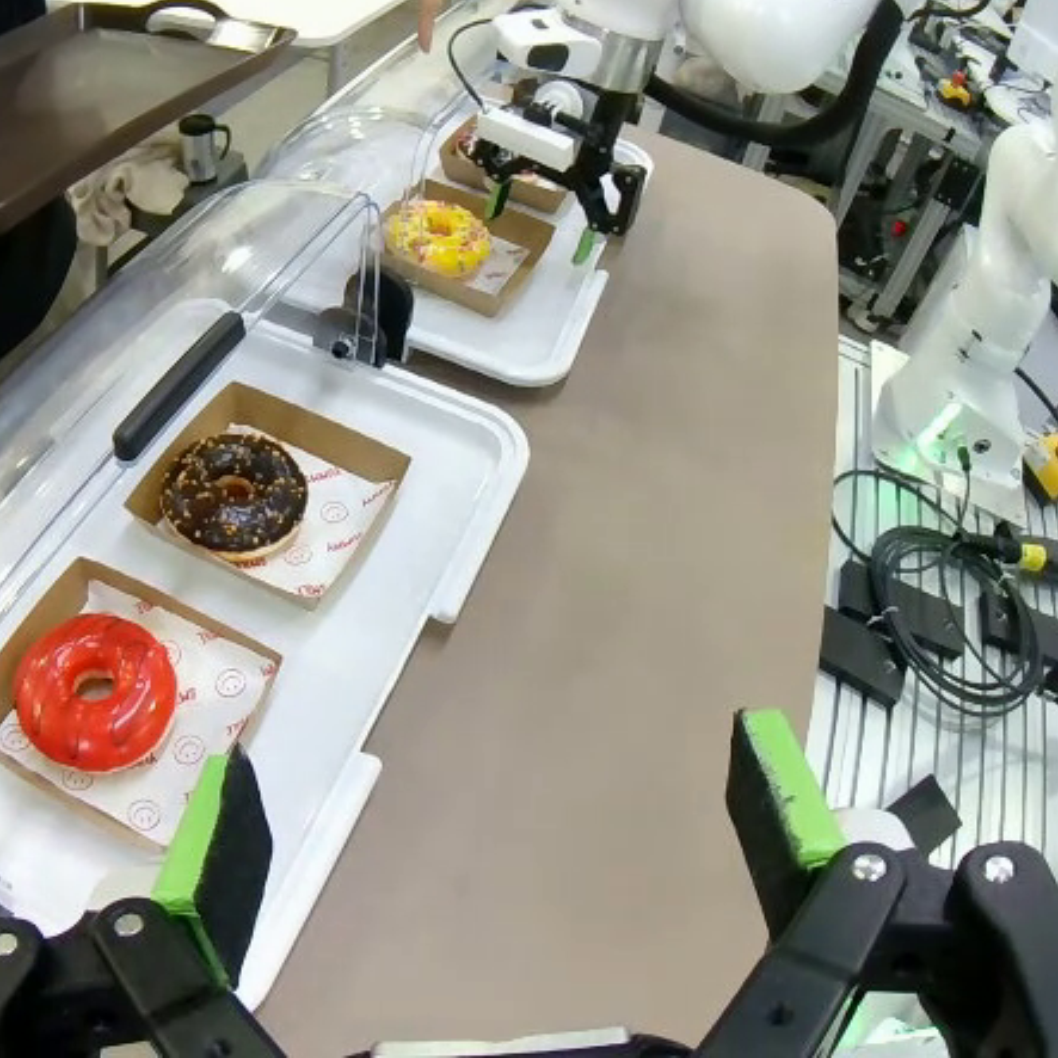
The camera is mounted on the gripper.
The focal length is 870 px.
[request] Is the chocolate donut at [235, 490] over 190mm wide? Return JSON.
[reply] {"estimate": false}
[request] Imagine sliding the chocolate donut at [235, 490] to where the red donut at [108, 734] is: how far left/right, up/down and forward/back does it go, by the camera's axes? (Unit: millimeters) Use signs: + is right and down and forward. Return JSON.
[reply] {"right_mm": -46, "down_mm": 128, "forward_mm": -115}
